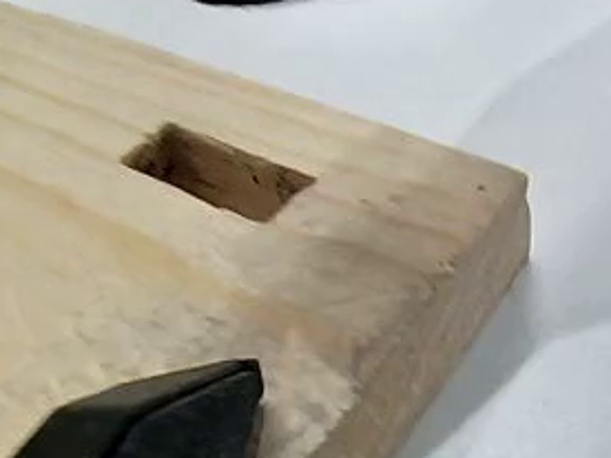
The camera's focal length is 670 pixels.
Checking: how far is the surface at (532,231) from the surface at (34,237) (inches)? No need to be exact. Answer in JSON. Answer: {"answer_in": 4}
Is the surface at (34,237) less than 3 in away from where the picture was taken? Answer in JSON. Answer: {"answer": false}
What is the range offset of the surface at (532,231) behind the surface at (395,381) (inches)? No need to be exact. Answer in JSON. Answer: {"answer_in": 2}
